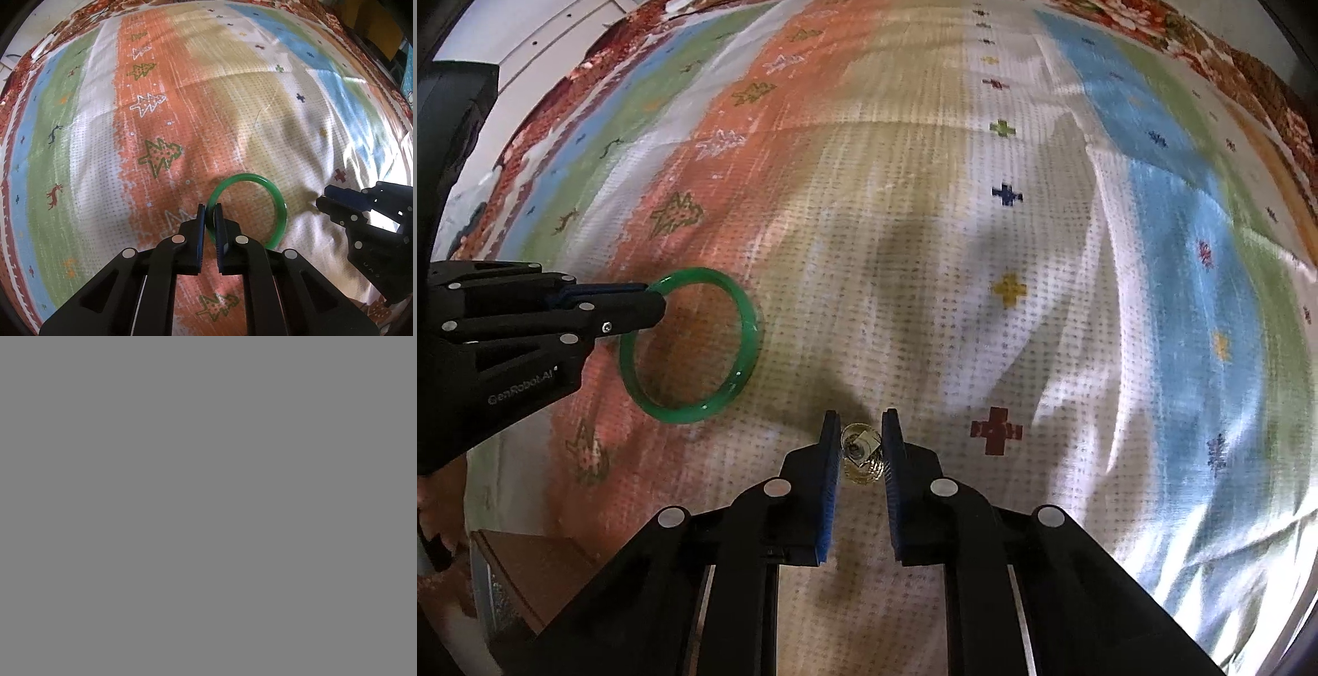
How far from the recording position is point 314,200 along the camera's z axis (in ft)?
0.454

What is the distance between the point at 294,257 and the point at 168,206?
0.102 metres

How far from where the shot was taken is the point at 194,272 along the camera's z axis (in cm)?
6.4

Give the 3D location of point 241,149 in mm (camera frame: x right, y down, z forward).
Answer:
(31, -21, 148)

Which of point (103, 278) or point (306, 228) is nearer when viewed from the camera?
point (103, 278)

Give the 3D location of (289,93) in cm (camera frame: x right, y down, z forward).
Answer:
(10.6, -10.1, 17.2)

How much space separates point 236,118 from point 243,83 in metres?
0.057

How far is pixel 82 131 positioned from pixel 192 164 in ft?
0.469

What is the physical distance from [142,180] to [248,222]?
100 mm

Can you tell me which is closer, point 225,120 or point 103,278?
point 103,278

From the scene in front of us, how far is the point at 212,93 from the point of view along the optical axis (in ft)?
0.537

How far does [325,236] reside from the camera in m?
0.126

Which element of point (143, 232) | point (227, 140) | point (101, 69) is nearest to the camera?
point (143, 232)

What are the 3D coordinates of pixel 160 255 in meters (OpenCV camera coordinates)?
(-0.023, 0.039, 0.064)

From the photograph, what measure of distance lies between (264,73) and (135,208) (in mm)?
223

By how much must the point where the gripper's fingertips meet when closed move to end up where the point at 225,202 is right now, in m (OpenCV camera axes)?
(0.014, -0.008, 0.004)

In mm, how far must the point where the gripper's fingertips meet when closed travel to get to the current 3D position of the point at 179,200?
27

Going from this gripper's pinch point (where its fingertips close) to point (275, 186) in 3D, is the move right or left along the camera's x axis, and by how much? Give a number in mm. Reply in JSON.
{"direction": "right", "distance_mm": 61}

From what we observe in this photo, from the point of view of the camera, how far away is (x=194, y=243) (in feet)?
0.252

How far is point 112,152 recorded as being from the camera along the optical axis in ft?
0.446

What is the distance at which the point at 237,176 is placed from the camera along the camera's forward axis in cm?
13.7

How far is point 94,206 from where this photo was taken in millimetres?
118

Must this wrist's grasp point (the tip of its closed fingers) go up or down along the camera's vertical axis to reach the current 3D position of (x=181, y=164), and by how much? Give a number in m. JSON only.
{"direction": "up", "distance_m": 0.040}

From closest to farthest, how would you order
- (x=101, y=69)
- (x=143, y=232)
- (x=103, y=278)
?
(x=103, y=278) → (x=143, y=232) → (x=101, y=69)

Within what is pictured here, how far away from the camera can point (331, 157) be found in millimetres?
152

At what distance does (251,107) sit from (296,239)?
0.145 meters

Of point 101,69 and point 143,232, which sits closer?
point 143,232
